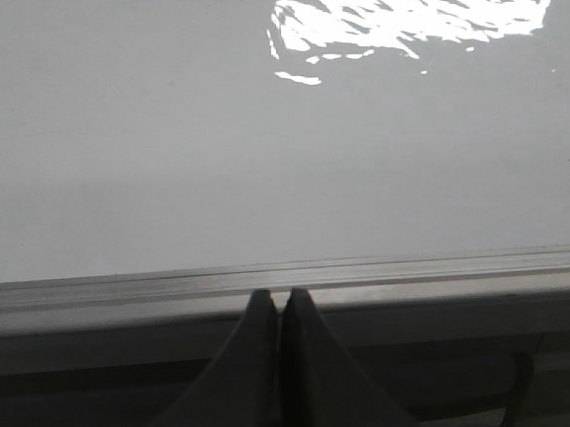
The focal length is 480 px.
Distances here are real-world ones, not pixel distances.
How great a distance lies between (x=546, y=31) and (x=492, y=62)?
0.03 m

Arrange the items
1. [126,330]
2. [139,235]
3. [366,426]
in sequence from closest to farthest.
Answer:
[366,426], [126,330], [139,235]

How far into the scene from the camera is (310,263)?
184 millimetres

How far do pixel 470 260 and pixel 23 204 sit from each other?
172mm

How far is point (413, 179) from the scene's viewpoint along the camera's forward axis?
19.2 centimetres

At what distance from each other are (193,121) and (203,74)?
2.0 cm

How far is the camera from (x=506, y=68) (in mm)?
200

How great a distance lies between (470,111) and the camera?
0.646ft

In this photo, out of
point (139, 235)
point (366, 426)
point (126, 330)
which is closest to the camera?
point (366, 426)

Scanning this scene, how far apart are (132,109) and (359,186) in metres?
0.09

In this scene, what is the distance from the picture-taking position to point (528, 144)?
197mm

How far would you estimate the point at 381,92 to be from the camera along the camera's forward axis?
19.5 centimetres

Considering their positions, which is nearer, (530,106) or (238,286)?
(238,286)

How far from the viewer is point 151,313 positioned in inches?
6.22

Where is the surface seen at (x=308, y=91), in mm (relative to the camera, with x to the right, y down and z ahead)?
(9, -49, 193)

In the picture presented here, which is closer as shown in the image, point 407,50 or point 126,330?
point 126,330

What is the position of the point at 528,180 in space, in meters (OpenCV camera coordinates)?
(0.096, -0.013, 0.195)

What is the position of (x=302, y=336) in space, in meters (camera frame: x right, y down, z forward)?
(0.003, 0.023, 0.091)

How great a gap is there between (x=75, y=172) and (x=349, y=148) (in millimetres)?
106

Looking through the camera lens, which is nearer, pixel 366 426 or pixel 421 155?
pixel 366 426

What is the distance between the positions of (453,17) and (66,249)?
0.18 m

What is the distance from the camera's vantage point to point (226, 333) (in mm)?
162

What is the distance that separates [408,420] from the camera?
0.07 m
